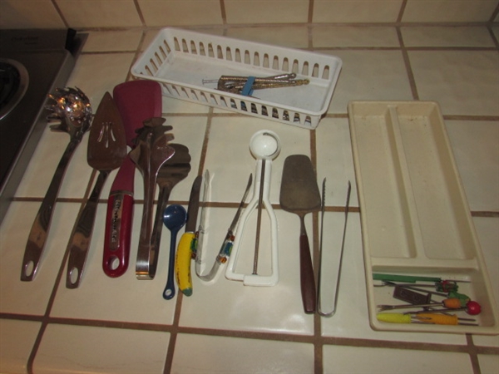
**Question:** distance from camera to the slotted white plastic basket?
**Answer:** about 24 inches

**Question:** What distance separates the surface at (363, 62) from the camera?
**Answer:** about 24 inches

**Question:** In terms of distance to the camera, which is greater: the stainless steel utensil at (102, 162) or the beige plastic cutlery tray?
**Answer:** the stainless steel utensil

